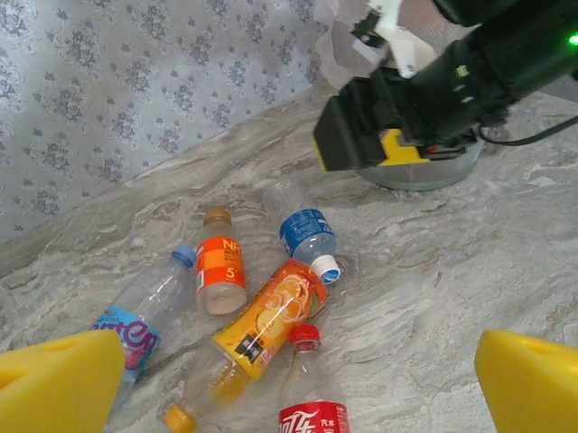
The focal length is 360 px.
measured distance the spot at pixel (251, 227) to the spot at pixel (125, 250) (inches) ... 7.8
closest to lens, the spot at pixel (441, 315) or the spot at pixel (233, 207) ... spot at pixel (441, 315)
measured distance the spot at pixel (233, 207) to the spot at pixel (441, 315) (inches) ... 13.3
